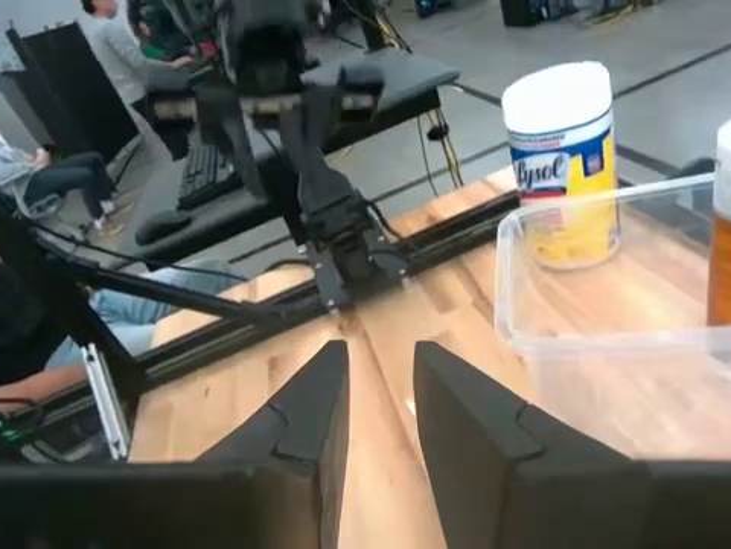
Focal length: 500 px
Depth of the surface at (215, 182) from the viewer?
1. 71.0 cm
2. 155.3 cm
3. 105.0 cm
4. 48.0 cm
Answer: 3
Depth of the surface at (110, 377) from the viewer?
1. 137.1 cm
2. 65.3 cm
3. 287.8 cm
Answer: 2
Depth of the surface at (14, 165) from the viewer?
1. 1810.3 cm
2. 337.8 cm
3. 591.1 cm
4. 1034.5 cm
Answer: 2
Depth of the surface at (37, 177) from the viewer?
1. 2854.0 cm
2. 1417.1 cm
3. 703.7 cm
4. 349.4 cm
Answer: 4
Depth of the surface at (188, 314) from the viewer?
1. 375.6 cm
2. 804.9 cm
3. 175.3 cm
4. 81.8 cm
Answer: 4
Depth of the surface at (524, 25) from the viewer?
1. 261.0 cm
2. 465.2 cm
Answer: 2
